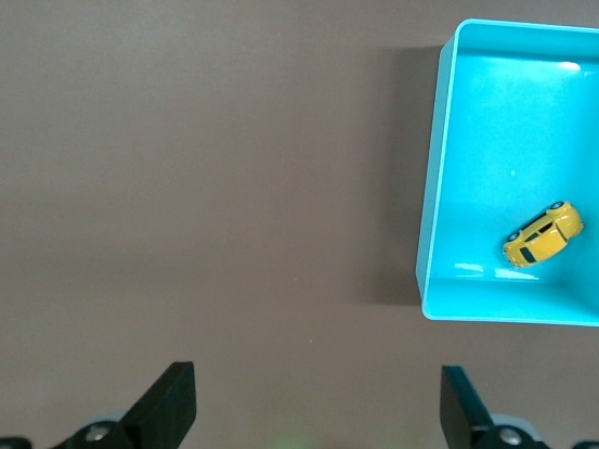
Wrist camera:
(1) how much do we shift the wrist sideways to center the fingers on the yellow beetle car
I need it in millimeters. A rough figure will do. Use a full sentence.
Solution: For the fingers to line up with the yellow beetle car, the hand should shift 262mm right.
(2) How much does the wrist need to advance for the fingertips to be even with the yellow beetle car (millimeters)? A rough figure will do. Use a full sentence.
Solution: For the fingertips to be even with the yellow beetle car, the arm must advance 363mm.
